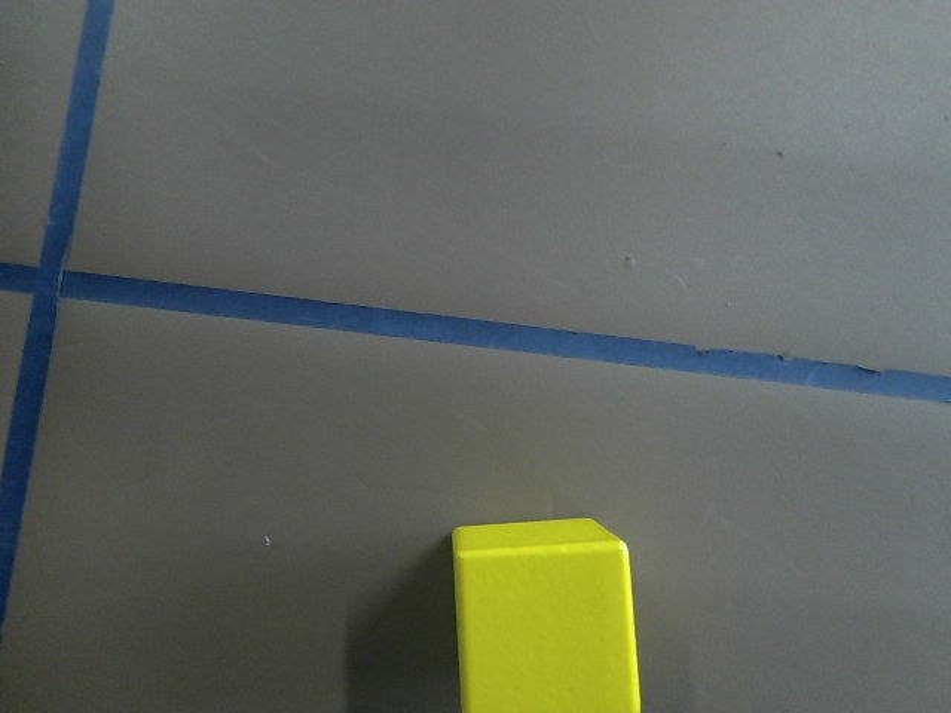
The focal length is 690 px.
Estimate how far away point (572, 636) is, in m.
0.193
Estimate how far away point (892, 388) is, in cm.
25.4
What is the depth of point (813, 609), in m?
0.245
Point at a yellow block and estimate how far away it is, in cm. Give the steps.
Location: (543, 587)
Edges: (458, 625), (632, 613)
Size in the image = √((632 - 458)² + (625 - 613)²) = 174 px
Real size ≈ 4.9 cm
Distance from the camera = focal length · real size / size in the image = 690 · 4.9 / 174 = 19.4 cm
